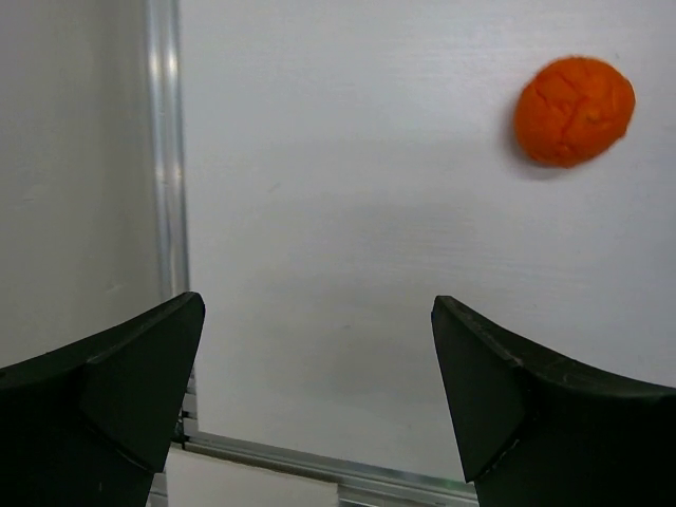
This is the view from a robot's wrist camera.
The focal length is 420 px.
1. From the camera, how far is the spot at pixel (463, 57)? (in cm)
about 29.9 centimetres
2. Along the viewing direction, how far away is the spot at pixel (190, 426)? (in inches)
about 17.2 inches
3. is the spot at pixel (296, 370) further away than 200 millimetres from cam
yes
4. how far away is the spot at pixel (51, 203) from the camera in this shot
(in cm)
about 33.2 centimetres
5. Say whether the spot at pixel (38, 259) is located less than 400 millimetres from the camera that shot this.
yes
